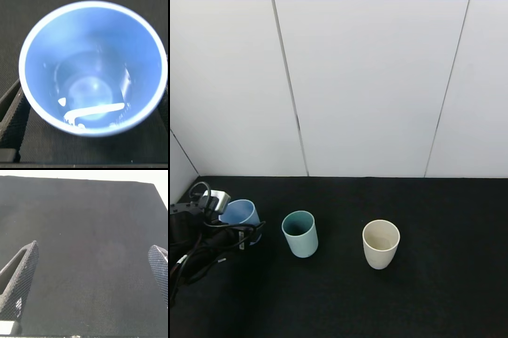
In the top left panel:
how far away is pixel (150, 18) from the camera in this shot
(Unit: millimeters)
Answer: 217
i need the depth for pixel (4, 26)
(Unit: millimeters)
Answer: 224
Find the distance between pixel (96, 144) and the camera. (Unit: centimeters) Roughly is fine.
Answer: 16
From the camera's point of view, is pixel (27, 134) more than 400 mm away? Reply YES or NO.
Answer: NO
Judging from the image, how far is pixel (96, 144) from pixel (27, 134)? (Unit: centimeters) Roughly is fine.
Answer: 8
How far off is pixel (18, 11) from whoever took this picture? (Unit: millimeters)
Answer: 232
